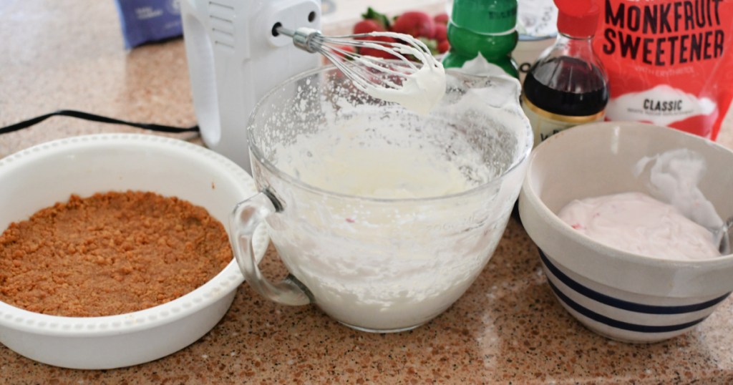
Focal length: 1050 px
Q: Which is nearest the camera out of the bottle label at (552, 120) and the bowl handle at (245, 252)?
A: The bowl handle.
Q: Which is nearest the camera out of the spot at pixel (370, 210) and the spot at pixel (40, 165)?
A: The spot at pixel (370, 210).
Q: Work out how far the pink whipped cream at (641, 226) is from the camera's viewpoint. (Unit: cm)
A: Approx. 86.3 cm.
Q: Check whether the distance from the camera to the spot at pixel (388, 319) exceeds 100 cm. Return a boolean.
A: False
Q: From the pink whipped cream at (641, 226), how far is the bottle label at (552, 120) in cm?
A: Approx. 11.9 cm.
